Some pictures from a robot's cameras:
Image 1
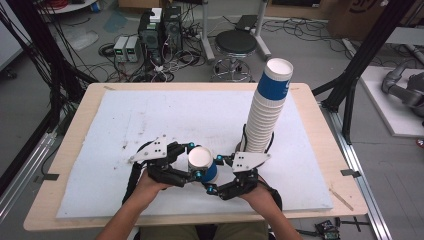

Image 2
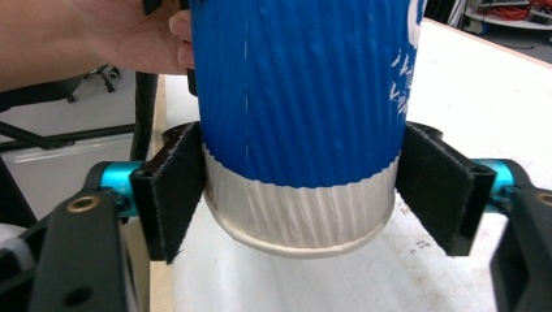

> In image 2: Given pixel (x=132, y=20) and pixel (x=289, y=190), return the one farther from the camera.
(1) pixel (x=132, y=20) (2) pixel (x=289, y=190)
1
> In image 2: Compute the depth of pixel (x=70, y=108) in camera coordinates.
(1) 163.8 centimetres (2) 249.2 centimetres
1
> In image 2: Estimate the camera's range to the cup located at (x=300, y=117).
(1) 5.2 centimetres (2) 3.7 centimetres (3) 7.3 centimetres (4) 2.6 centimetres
3
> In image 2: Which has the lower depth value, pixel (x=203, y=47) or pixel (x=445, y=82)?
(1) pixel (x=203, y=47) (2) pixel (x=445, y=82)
1
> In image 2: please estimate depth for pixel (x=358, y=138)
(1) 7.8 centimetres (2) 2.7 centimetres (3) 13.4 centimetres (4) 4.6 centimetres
1
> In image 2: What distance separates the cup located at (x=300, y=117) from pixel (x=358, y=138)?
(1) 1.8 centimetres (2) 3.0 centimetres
1
